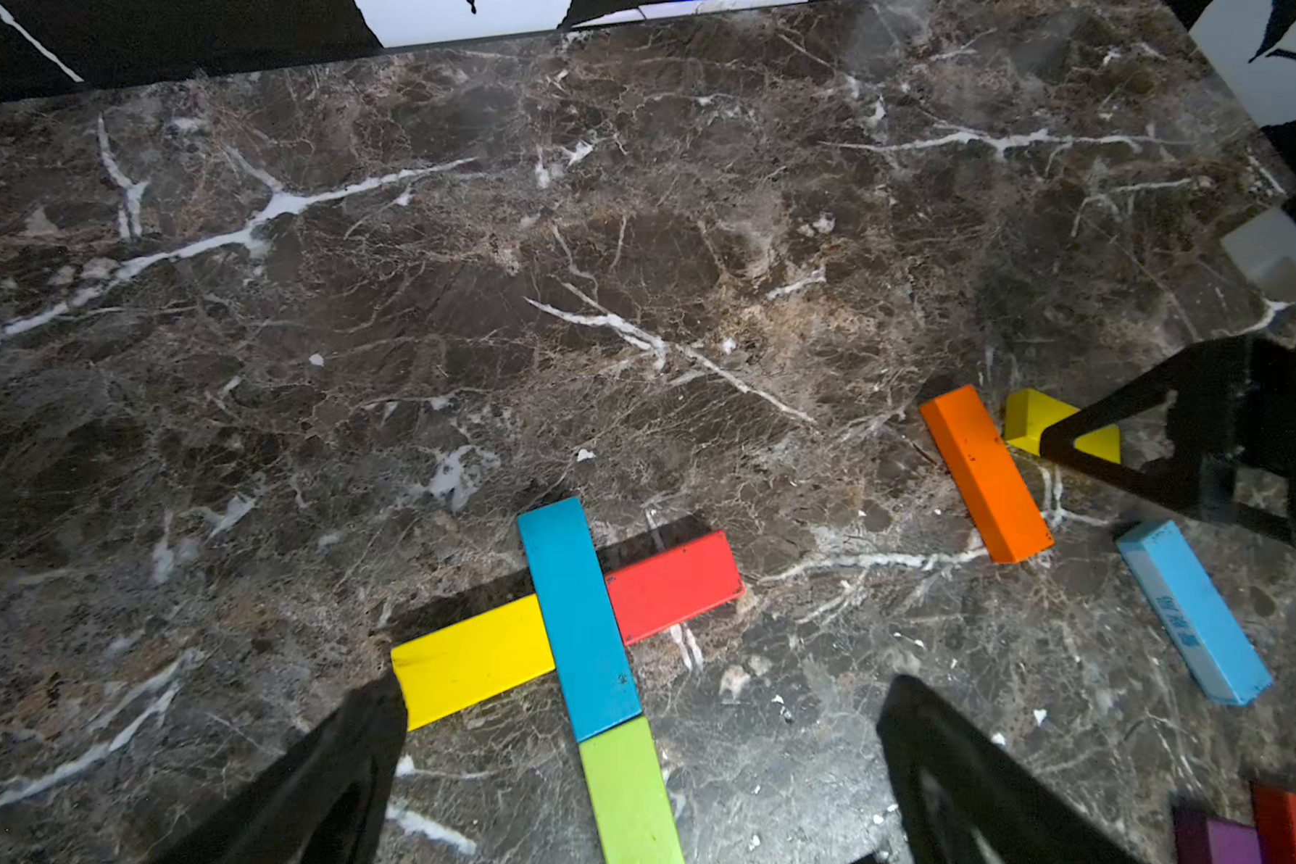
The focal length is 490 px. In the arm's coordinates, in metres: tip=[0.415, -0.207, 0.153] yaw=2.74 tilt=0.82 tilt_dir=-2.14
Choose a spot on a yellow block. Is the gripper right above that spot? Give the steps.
Yellow block: at (488, 654)
Where the gripper would land: (586, 648)
Error right in the image ≈ -0.040 m
Error up in the image ≈ -0.002 m
Image right, in the arm's axes = (cos(yaw), sin(yaw)) = (cos(2.74), sin(2.74)) = (-0.920, 0.391)
Image up, in the arm's axes = (-sin(yaw), cos(yaw)) = (-0.391, -0.920)
Move = error right × image right + error up × image up = -0.040 × (-0.920, 0.391) + (-0.002) × (-0.391, -0.920) = (0.038, -0.014) m
New position = tip + move = (0.415, -0.207) + (0.038, -0.014) = (0.453, -0.221) m
Length of the move = √(0.038² + (-0.014)²) = 0.040 m
Lined up (within 0.02 m)? 0.040 ≥ 0.02, so no
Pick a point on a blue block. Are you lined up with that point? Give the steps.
Blue block: at (594, 678)
Where the gripper would land: (586, 648)
Error right in the image ≈ 0.003 m
Error up in the image ≈ -0.011 m
Image right, in the arm's axes = (cos(yaw), sin(yaw)) = (cos(2.74), sin(2.74)) = (-0.920, 0.391)
Image up, in the arm's axes = (-sin(yaw), cos(yaw)) = (-0.391, -0.920)
Move = error right × image right + error up × image up = 0.003 × (-0.920, 0.391) + (-0.011) × (-0.391, -0.920) = (0.002, 0.011) m
New position = tip + move = (0.415, -0.207) + (0.002, 0.011) = (0.417, -0.196) m
Length of the move = √(0.002² + 0.011²) = 0.011 m
Lined up (within 0.02 m)? 0.011 < 0.02, so yes
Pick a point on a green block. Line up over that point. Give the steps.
Green block: at (628, 792)
Where the gripper would land: (586, 648)
Error right in the image ≈ 0.018 m
Error up in the image ≈ -0.050 m
Image right, in the arm's axes = (cos(yaw), sin(yaw)) = (cos(2.74), sin(2.74)) = (-0.920, 0.391)
Image up, in the arm's axes = (-sin(yaw), cos(yaw)) = (-0.391, -0.920)
Move = error right × image right + error up × image up = 0.018 × (-0.920, 0.391) + (-0.050) × (-0.391, -0.920) = (0.003, 0.053) m
New position = tip + move = (0.415, -0.207) + (0.003, 0.053) = (0.418, -0.154) m
Length of the move = √(0.003² + 0.053²) = 0.053 m
Lined up before moving (within 0.02 m)? 0.053 ≥ 0.02, so no
